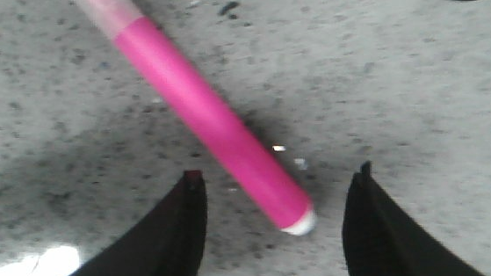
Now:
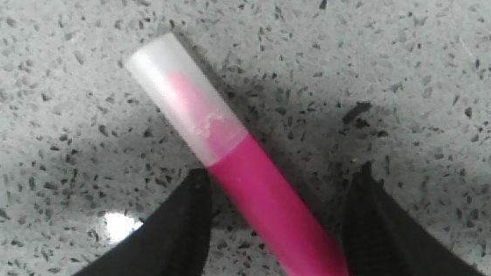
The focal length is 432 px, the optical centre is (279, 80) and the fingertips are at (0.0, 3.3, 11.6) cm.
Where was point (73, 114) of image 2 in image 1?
out of view
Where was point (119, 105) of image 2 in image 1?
out of view
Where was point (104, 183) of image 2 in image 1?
[23, 61]
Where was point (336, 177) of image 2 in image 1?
[217, 56]
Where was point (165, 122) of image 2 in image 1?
[75, 11]
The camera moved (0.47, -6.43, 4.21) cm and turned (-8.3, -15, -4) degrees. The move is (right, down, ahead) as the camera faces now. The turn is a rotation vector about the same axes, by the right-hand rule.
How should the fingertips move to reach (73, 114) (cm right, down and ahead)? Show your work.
Same point in image 1: out of view, so can't triangulate
Depth ~ 12.5 cm
Right of the camera = (x - centre x) * depth / focal length = (73 - 279) * 12.5 / 432 = -6.0 cm
Down from the camera = (y - centre y) * depth / focal length = (114 - 80) * 12.5 / 432 = 1.0 cm
Offset = (right, down, depth) - fingertips = (-6.0, 1.0, 12.5) - (0.0, 3.3, 11.6) = (-6.0, -2.3, 0.9) cm
Between the fingers? no
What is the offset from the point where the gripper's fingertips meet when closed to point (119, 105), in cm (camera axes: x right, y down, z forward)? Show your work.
Same point in image 1: out of view, so can't triangulate
Depth ~ 12.5 cm
Right of the camera = (x - centre x) * depth / focal length = (119 - 279) * 12.5 / 432 = -4.6 cm
Down from the camera = (y - centre y) * depth / focal length = (105 - 80) * 12.5 / 432 = 0.7 cm
Offset = (right, down, depth) - fingertips = (-4.6, 0.7, 12.5) - (0.0, 3.3, 11.6) = (-4.6, -2.6, 0.9) cm
Between the fingers? no
